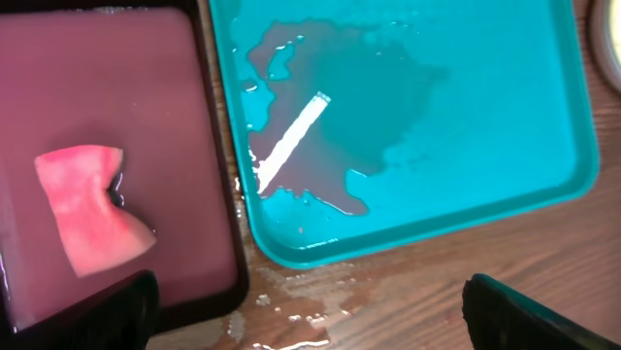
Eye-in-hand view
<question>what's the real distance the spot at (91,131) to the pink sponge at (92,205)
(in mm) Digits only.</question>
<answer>67</answer>
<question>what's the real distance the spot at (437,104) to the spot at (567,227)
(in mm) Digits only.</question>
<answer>227</answer>
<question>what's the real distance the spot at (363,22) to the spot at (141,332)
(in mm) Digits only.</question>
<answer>322</answer>
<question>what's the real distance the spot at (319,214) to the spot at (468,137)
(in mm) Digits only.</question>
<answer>187</answer>
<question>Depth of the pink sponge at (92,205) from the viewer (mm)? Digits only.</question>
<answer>227</answer>
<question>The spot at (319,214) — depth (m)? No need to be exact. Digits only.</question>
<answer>0.30</answer>
